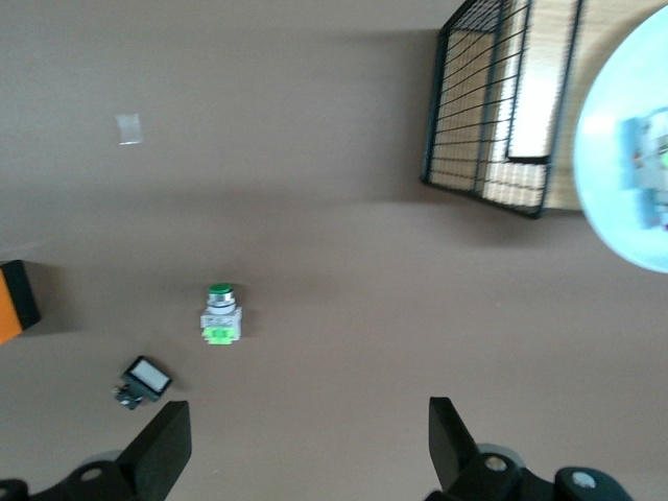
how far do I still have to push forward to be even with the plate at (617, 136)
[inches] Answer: 5.1 in
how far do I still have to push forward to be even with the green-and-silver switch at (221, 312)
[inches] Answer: 11.1 in
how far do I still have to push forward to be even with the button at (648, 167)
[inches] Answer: 4.8 in
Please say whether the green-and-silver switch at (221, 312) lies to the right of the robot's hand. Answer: nope
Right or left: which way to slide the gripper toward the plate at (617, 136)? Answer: right
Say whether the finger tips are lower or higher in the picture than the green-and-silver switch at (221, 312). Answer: lower
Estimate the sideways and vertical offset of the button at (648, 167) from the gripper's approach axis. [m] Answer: 0.223 m right, then 0.112 m up
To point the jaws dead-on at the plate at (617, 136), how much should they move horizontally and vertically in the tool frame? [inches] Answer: 8.1 in right, then 5.3 in up
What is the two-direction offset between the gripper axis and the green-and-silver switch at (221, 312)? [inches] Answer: 4.7 in left, then 1.0 in down
